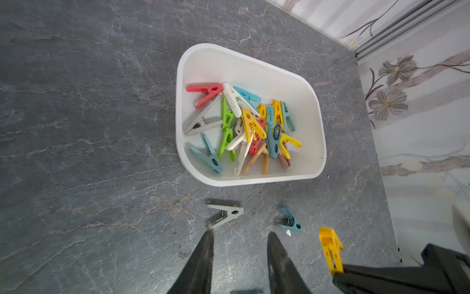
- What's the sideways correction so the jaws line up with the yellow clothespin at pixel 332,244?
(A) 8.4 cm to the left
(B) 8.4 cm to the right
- (B) 8.4 cm to the right
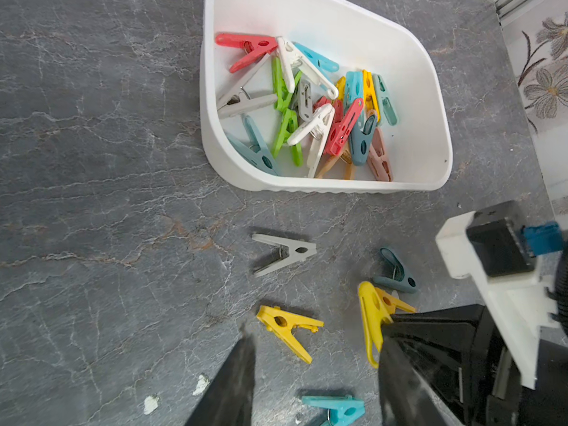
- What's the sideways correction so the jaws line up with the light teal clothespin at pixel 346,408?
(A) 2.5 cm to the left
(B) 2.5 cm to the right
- (B) 2.5 cm to the right
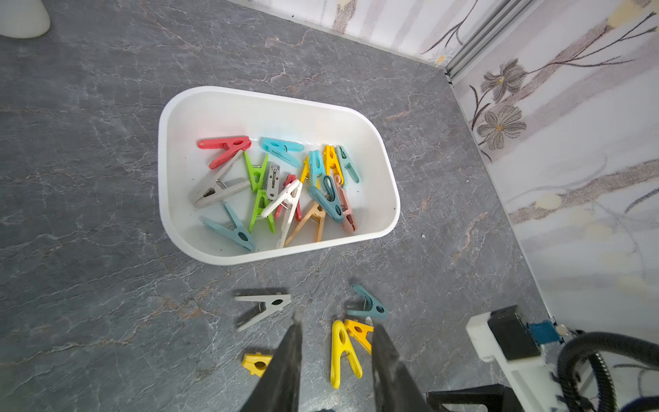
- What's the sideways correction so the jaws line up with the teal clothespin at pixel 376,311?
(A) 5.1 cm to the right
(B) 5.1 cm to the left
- (A) 5.1 cm to the right
